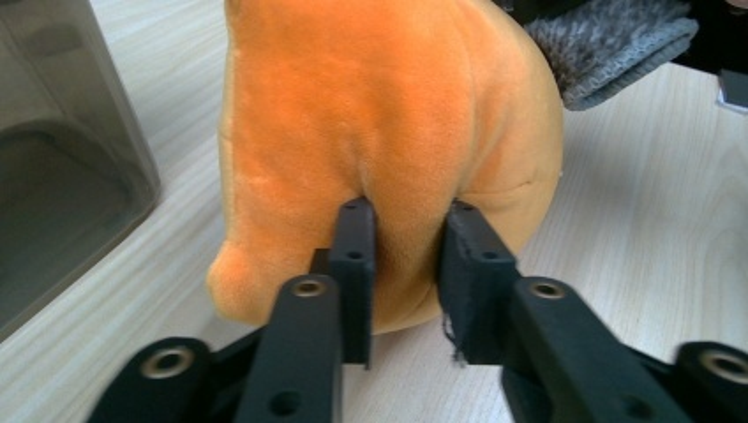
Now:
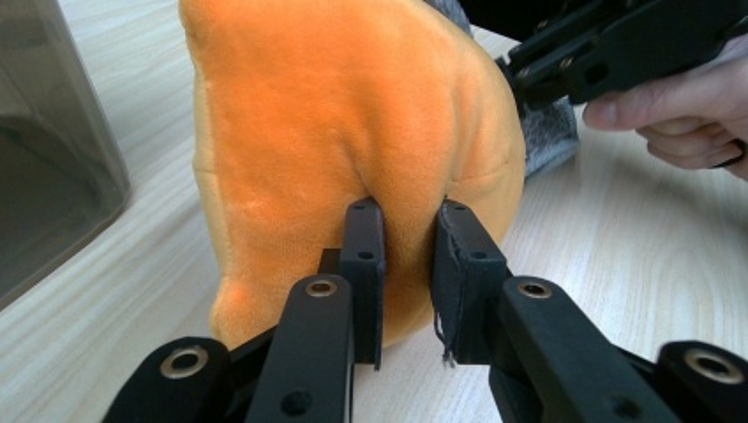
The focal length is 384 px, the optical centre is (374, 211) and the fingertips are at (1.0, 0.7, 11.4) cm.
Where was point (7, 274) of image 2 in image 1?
[49, 271]
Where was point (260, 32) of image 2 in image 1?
[290, 9]
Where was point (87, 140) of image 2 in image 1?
[119, 139]
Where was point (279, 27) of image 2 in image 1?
[310, 7]
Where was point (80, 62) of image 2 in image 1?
[112, 62]
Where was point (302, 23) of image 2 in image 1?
[332, 7]
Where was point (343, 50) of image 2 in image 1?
[368, 42]
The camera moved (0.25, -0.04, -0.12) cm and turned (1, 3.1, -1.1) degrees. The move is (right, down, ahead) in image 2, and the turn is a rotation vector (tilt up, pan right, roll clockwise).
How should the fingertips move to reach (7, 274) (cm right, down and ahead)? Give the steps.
Same point in image 1: (49, 271)
Lens distortion: small
Corrected for the turn = (49, 271) rotated by (-1, -3.1, 1.1) degrees = (9, 274)
Disparity in x = 9 - 7 = 2 px, too small to triangulate
Depth by eye ≈ 16.0 cm
Right of the camera = (x - centre x) × depth / focal length = (7 - 374) × 16.0 / 384 = -15.3 cm
Down from the camera = (y - centre y) × depth / focal length = (274 - 211) × 16.0 / 384 = 2.6 cm
From the fingertips = (right, down, depth) - fingertips = (-15.3, 2.6, 16.0) - (1.0, 0.7, 11.4) = (-16.3, 1.9, 4.6) cm
Is that point where the fingertips would close? no
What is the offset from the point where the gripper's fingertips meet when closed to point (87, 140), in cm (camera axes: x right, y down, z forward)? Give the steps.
Same point in image 1: (119, 139)
Lens distortion: small
Corrected for the turn = (119, 139) rotated by (-1, -3.1, 1.1) degrees = (90, 138)
Disparity in x = 90 - 87 = 3 px, too small to triangulate
Depth by eye ≈ 15.8 cm
Right of the camera = (x - centre x) × depth / focal length = (87 - 374) × 15.8 / 384 = -11.8 cm
Down from the camera = (y - centre y) × depth / focal length = (140 - 211) × 15.8 / 384 = -2.9 cm
From the fingertips = (right, down, depth) - fingertips = (-11.8, -2.9, 15.8) - (1.0, 0.7, 11.4) = (-12.8, -3.6, 4.4) cm
Is that point where the fingertips would close? no
